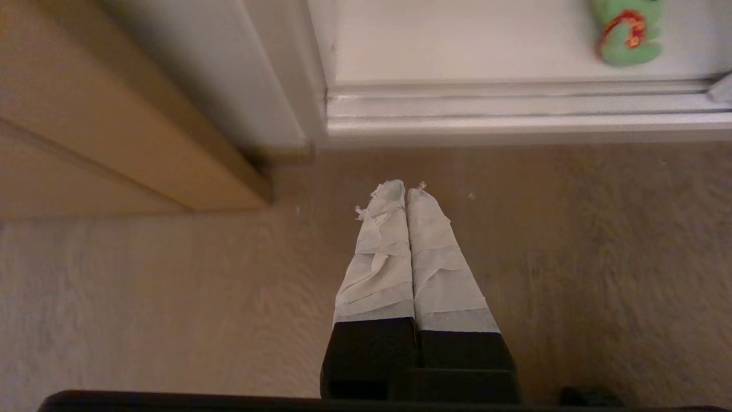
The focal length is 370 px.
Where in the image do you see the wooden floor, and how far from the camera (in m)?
(143, 297), 0.722 m

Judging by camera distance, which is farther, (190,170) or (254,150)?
(254,150)

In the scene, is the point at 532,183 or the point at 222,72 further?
the point at 532,183

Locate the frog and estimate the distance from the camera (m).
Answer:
(626, 34), 0.658 m

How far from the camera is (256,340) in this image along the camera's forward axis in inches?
27.49

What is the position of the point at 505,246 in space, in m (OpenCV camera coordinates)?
(0.272, 0.069, 0.727)

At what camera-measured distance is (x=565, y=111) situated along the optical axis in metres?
0.71

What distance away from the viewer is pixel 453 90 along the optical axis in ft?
2.38

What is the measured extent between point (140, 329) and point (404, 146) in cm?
62.9

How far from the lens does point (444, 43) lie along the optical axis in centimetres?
73.8

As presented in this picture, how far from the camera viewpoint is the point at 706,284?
703mm

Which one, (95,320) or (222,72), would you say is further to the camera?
(95,320)

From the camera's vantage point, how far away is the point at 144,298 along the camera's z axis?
2.366 feet

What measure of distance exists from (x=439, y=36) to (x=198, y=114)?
51.7 centimetres

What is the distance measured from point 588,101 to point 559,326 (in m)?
0.43

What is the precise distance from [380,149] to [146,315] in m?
0.56

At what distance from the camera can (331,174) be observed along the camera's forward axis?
2.511 ft

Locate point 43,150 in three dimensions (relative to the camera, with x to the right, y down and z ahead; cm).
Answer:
(-37.3, -7.0, 42.6)

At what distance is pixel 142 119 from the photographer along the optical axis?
367 mm
